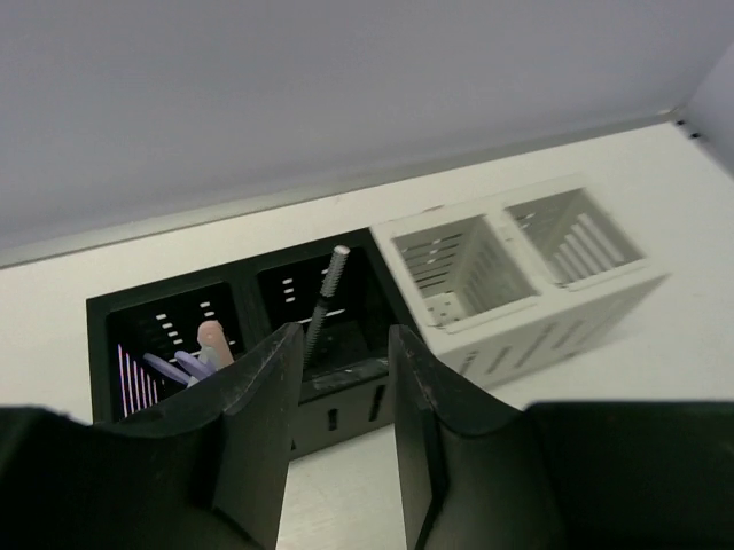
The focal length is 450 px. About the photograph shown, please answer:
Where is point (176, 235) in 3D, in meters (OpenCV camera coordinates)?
(-0.195, -0.049, 0.467)

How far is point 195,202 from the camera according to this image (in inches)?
19.55

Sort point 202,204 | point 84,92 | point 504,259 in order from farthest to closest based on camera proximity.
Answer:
point 202,204, point 84,92, point 504,259

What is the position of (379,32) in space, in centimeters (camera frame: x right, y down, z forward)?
(1.5, -22.7, 40.4)

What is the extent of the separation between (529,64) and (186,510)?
55.3cm

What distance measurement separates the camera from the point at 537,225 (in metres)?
0.370

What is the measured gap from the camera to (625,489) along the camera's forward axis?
3.0cm

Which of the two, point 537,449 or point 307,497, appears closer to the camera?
point 537,449

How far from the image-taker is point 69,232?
47.0cm

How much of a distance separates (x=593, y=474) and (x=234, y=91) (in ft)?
1.442

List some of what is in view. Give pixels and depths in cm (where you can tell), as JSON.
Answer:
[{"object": "spiral-headed wand", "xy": [325, 296]}, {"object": "black organizer", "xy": [102, 344], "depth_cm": 25.7}, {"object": "white organizer", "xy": [551, 328], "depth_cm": 30.9}]

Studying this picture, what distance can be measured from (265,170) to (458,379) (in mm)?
443

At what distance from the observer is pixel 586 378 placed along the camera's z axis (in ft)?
1.314

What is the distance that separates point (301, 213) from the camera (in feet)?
1.616

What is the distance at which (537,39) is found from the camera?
0.467m

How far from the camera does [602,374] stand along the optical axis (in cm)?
40.4

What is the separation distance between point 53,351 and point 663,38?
2.410ft

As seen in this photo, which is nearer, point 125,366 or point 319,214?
point 125,366
